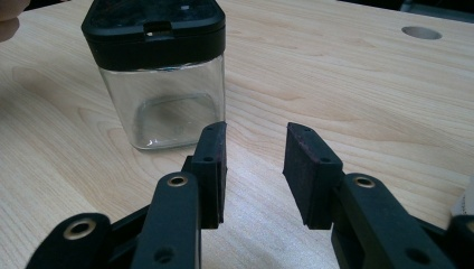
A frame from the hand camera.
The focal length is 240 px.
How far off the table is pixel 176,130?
Roughly 1.7 cm.

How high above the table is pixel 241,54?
Roughly 0.0 cm.

